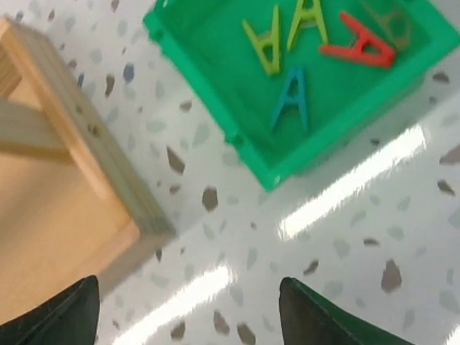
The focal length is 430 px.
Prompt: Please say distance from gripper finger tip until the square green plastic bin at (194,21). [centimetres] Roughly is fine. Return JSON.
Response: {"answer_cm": 26}

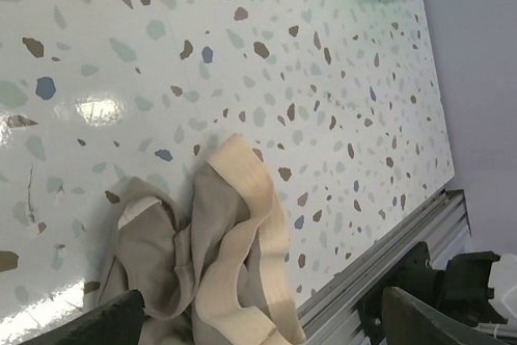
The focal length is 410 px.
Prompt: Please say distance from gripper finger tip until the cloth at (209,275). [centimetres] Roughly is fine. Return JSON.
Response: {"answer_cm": 16}

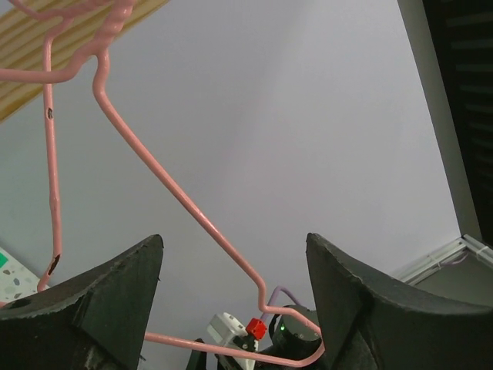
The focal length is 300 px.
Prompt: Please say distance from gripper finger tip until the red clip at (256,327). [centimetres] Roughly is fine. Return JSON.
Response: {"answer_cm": 25}

